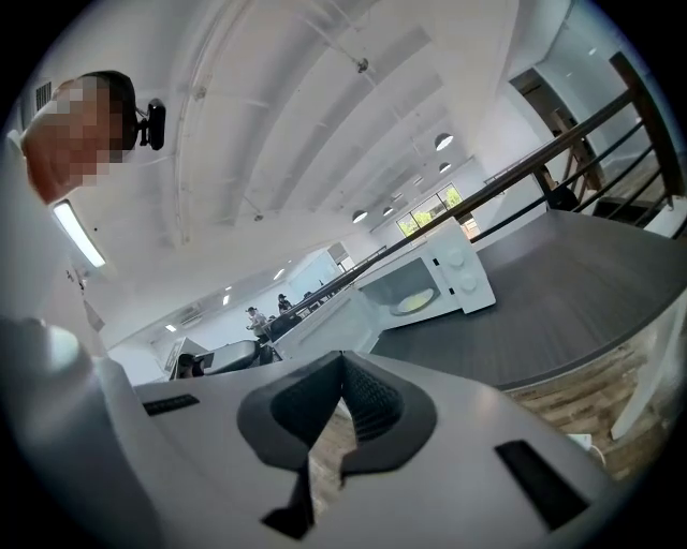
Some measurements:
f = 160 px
Q: What's the extra depth of the point at column 244, row 142 beyond the point at column 485, row 258? (in meters) Reply in plain English.
A: It's 1.43 m deeper.
Q: What's the extra depth of the point at column 369, row 201 beyond the point at column 390, row 394? (in meters) Reply in plain English.
A: It's 6.17 m deeper.
Q: What's the extra depth of the point at column 308, row 168 beyond the point at column 340, row 331? (in meters) Reply in plain English.
A: It's 3.01 m deeper.
Q: The point at column 324, row 146 is how far from the camera? (in meters) Reply in plain English.
A: The point at column 324, row 146 sits about 3.14 m away.
Q: From the point at column 390, row 394, how far is the point at column 369, row 201? (in meters) Reply in plain English.
A: Estimated: 6.95 m.
Q: The point at column 308, row 168 is how far from the point at column 244, row 142? (in meters) Reply in plain English.
A: Somewhere around 1.75 m.
